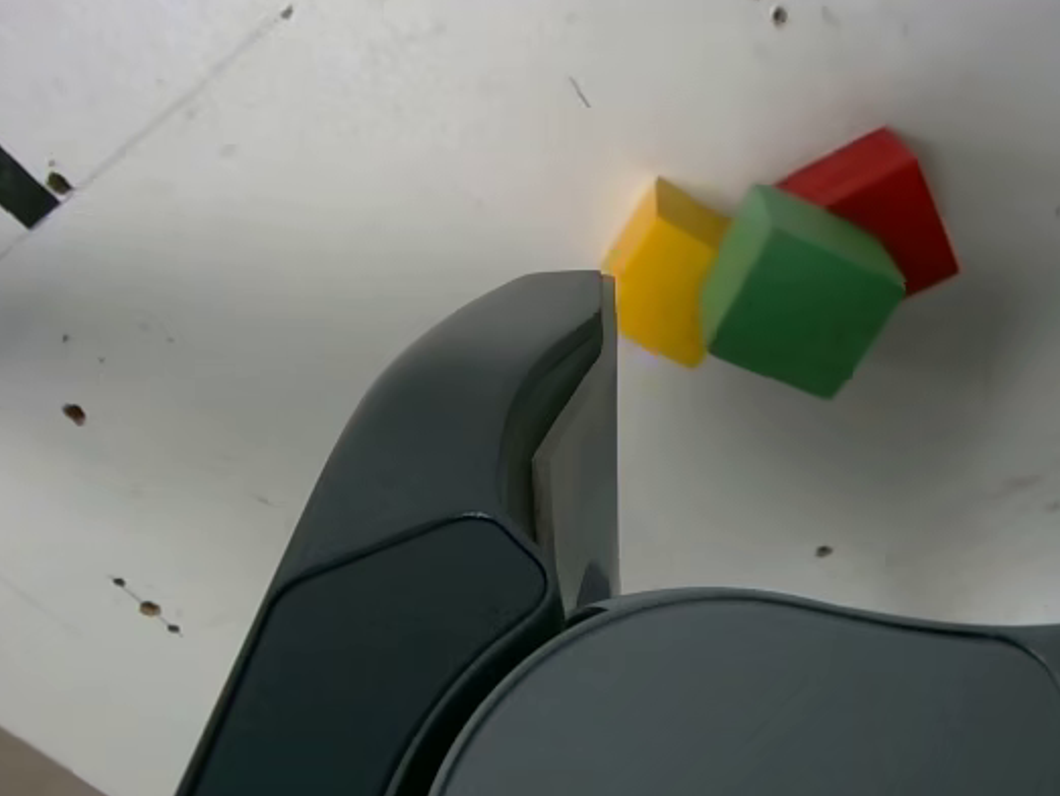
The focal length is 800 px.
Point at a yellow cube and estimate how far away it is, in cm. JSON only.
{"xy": [660, 273], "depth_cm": 24.8}
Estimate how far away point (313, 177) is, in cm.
27.7
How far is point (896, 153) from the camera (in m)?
0.235
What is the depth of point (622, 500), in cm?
33.9
